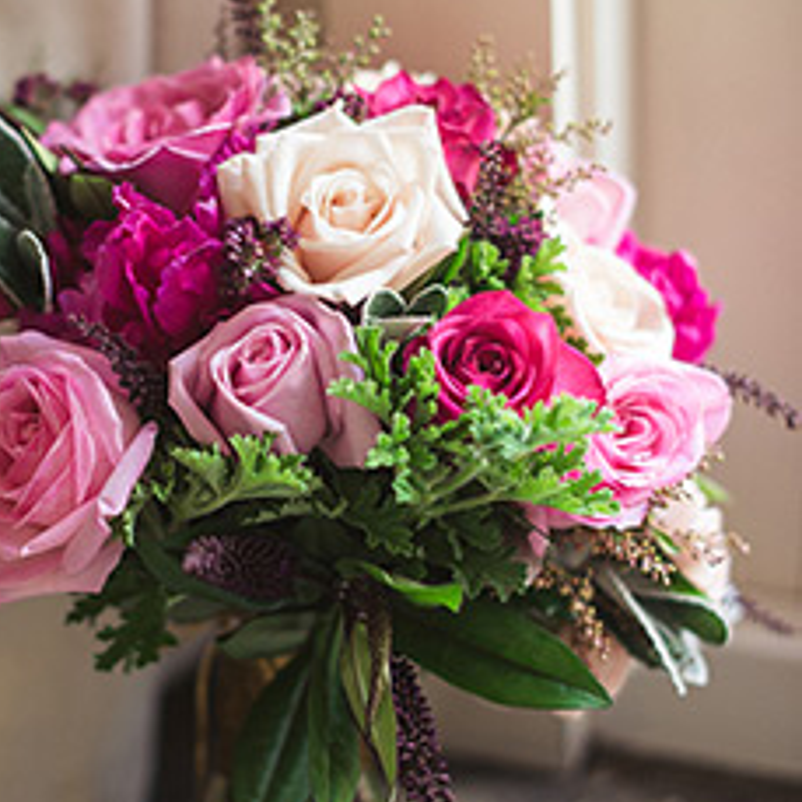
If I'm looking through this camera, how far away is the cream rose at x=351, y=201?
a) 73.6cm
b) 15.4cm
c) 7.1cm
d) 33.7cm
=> a)
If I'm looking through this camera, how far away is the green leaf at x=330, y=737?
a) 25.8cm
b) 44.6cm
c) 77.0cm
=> c)
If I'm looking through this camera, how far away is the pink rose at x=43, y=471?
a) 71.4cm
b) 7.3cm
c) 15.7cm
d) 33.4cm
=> a)
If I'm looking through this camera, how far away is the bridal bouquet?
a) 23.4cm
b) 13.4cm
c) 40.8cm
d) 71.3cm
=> d)
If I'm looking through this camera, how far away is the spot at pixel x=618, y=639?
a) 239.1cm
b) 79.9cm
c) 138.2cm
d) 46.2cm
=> b)
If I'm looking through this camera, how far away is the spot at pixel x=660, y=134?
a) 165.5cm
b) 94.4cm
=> b)
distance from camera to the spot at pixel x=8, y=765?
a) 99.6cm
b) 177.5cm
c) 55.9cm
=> a)
